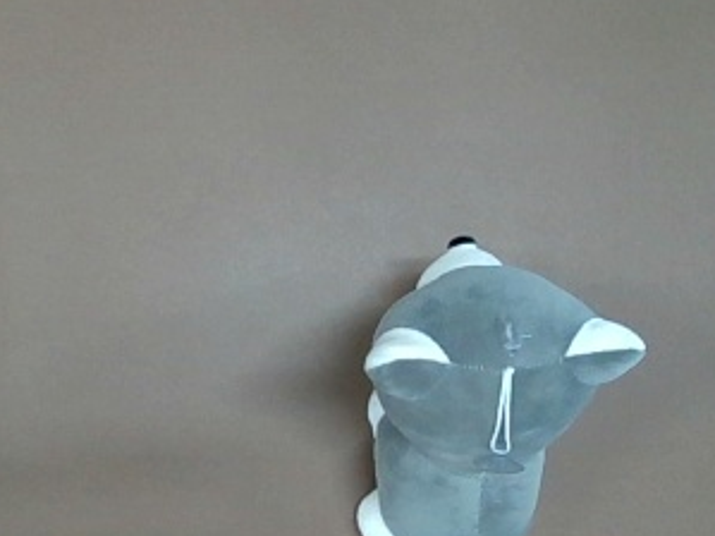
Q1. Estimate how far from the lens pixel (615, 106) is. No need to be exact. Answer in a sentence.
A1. Looking through the camera, pixel (615, 106) is about 657 millimeters away.

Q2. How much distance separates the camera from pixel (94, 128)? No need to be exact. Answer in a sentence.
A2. The depth of pixel (94, 128) is 607 millimeters.

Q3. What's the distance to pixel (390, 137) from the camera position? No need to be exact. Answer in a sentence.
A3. Pixel (390, 137) has a depth from the camera of 634 millimeters.

